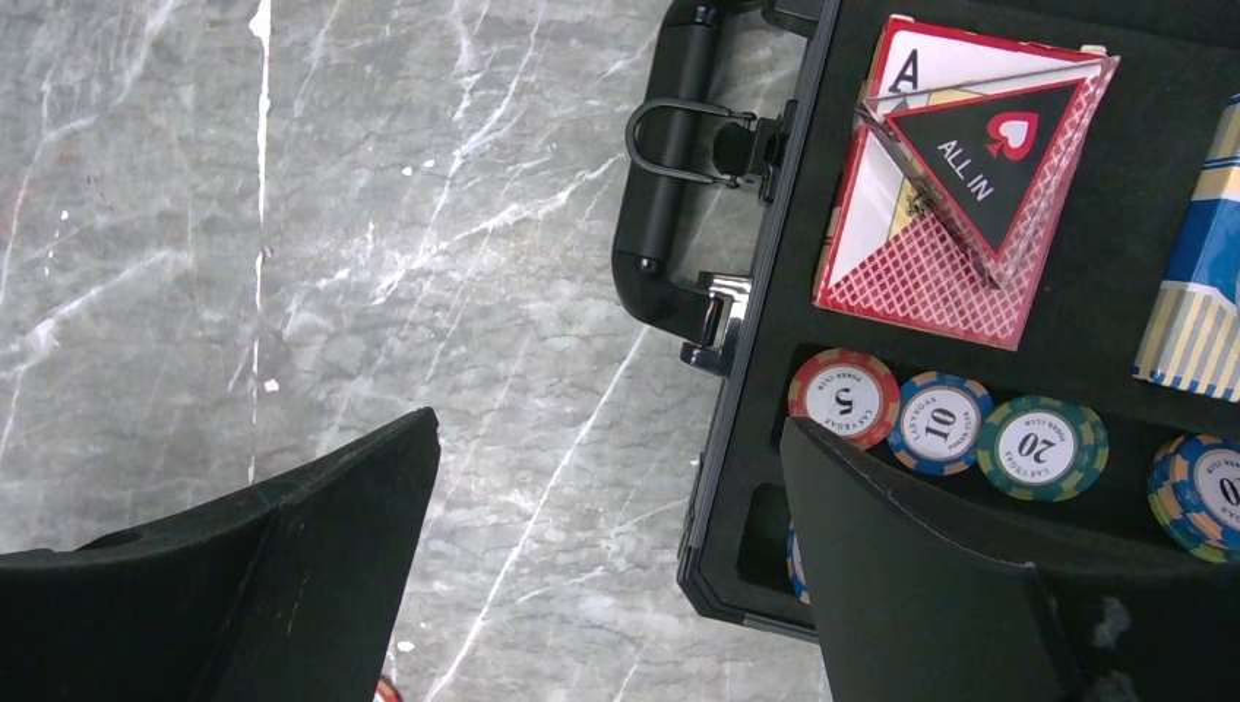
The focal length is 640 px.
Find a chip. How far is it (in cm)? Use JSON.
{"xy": [945, 401], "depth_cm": 23.0}
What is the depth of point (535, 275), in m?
0.277
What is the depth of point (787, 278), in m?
0.212
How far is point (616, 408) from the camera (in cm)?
28.2
